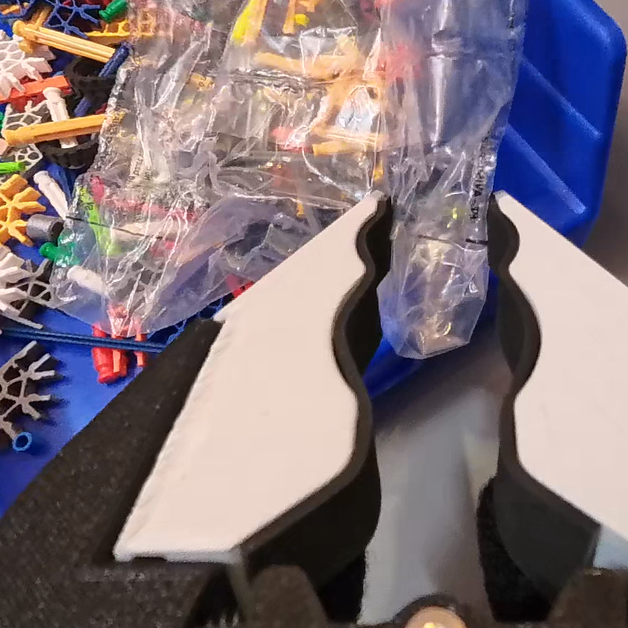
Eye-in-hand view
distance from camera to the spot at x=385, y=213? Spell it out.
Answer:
Twelve centimetres.
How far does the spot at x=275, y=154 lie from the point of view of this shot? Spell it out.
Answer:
Sixteen centimetres.
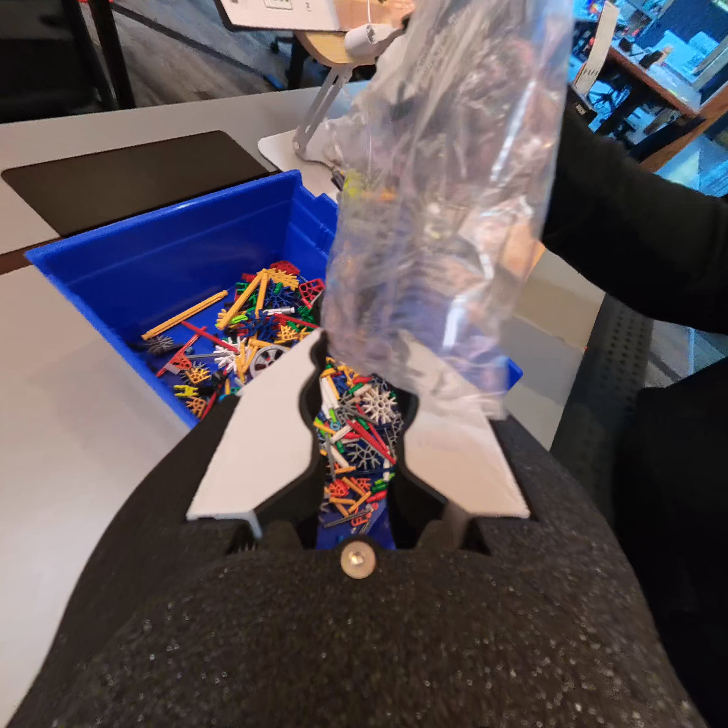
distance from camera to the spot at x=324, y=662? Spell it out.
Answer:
Four centimetres.
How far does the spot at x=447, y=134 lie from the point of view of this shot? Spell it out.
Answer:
Eight centimetres.
